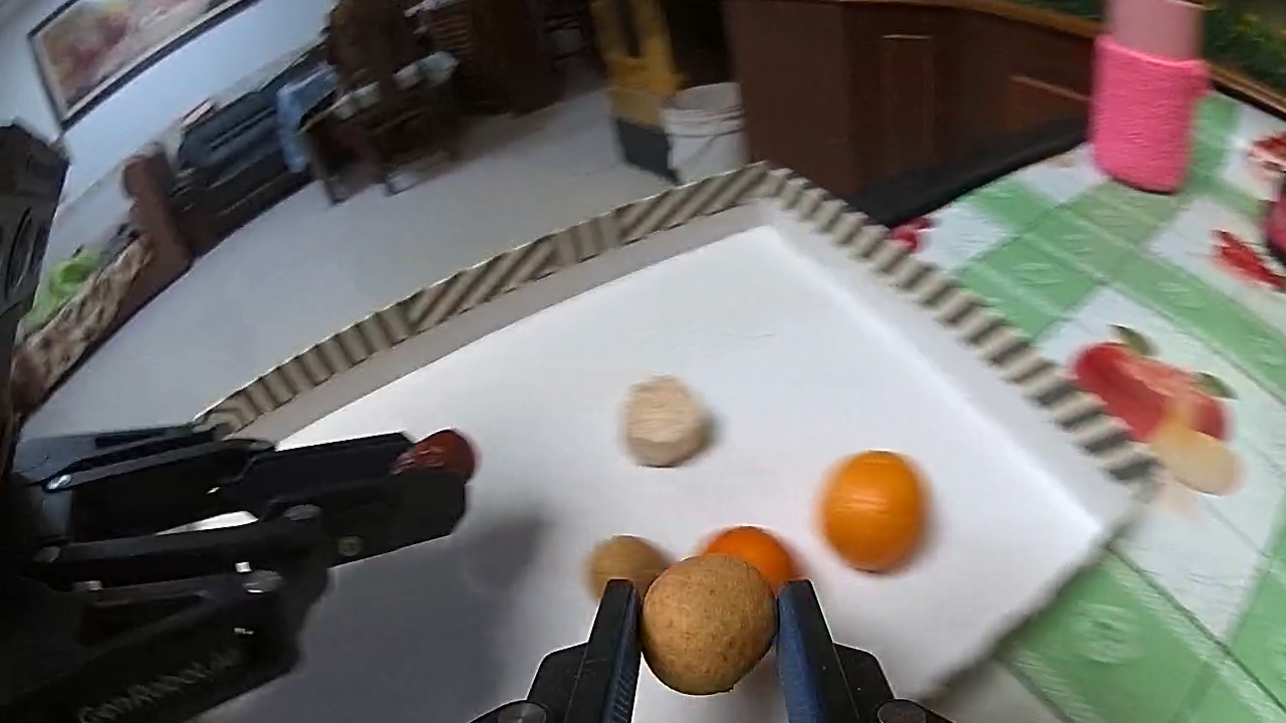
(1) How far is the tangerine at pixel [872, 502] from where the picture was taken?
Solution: 6.4 in
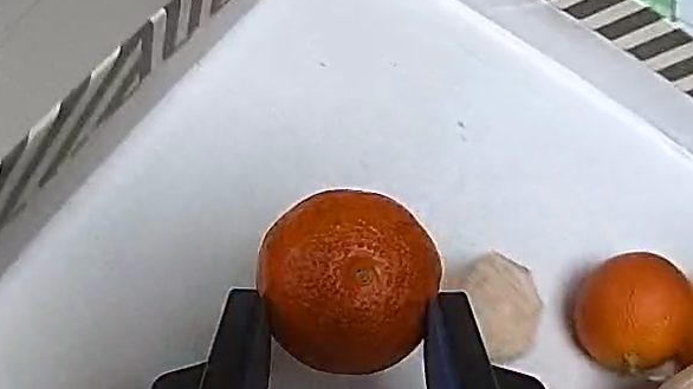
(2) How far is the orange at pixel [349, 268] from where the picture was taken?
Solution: 4.6 in
